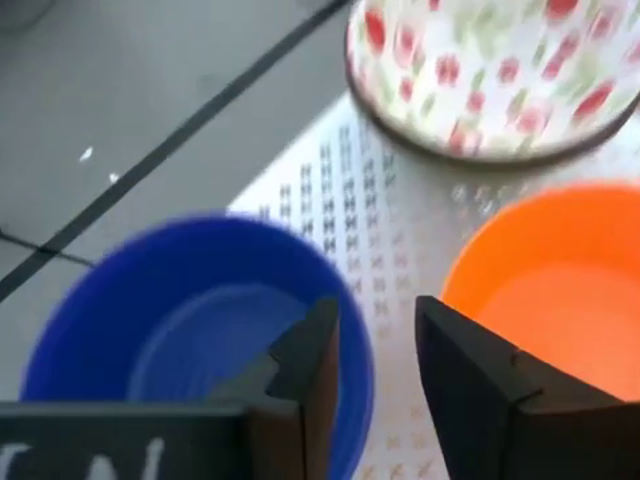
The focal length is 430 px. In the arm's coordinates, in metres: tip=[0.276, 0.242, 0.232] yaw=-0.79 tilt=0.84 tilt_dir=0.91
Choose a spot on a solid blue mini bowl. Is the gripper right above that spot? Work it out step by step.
Solid blue mini bowl: at (211, 255)
Going straight down, the gripper lands at: (393, 382)
Gap right in the picture ≈ -0.069 m
Gap up in the picture ≈ 0.042 m
Picture right, in the arm's axes = (cos(yaw), sin(yaw)) = (cos(-0.79), sin(-0.79)) = (0.704, -0.710)
Picture up, in the arm's axes = (-sin(yaw), cos(yaw)) = (0.710, 0.704)
Move = gap right · picture right + gap up · picture up = -0.069 · (0.704, -0.710) + 0.042 · (0.710, 0.704) = (-0.019, 0.079) m
Target = tip + move = (0.276, 0.242) + (-0.019, 0.079) = (0.257, 0.321) m
Length of the move = √((-0.019)² + 0.079²) = 0.081 m
Lined up (within 0.02 m)? 0.081 ≥ 0.02, so no
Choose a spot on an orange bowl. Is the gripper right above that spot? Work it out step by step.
Orange bowl: at (608, 274)
Going straight down, the gripper lands at: (393, 382)
Gap right in the picture ≈ 0.089 m
Gap up in the picture ≈ 0.036 m
Picture right, in the arm's axes = (cos(yaw), sin(yaw)) = (cos(-0.79), sin(-0.79)) = (0.704, -0.710)
Picture up, in the arm's axes = (-sin(yaw), cos(yaw)) = (0.710, 0.704)
Move = gap right · picture right + gap up · picture up = 0.089 · (0.704, -0.710) + 0.036 · (0.710, 0.704) = (0.088, -0.038) m
Target = tip + move = (0.276, 0.242) + (0.088, -0.038) = (0.364, 0.204) m
Length of the move = √(0.088² + (-0.038)²) = 0.096 m
Lined up (within 0.02 m)? 0.096 ≥ 0.02, so no
